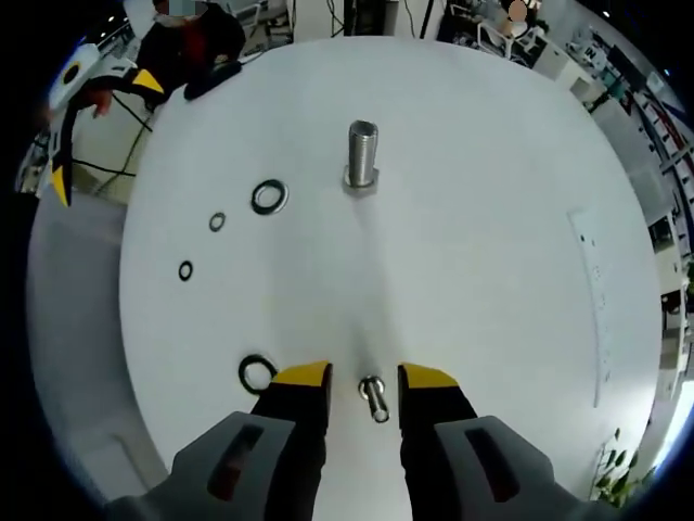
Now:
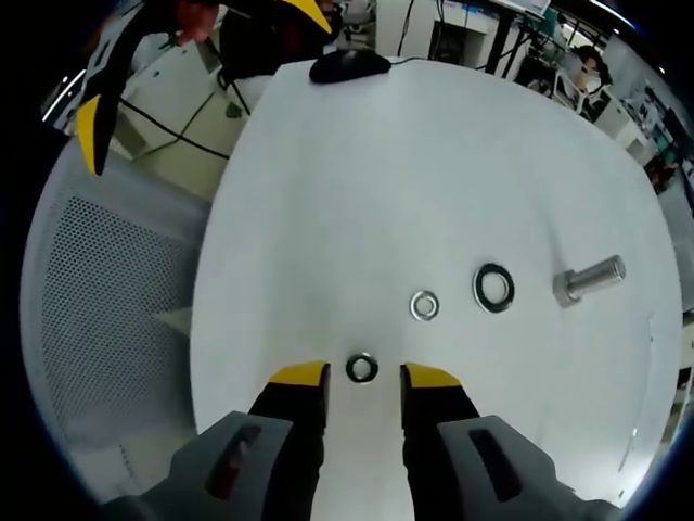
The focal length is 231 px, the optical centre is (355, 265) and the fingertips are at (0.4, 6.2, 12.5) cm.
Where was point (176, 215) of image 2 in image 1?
[112, 222]
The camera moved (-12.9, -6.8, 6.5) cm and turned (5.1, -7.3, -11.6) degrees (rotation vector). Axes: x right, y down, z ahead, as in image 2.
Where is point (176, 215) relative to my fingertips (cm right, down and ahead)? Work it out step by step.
Same point in image 1: (112, 222)
Lens distortion: too large to triangulate
Estimated depth ≈ 15.4 cm
Right of the camera ≈ -15.7 cm
Down from the camera ≈ -4.4 cm
From the fingertips = (right, down, depth) - fingertips = (-15.7, -4.4, 15.4) - (0.4, 6.2, 12.5) = (-16.1, -10.6, 2.9) cm
Is that point where the fingertips would close? no
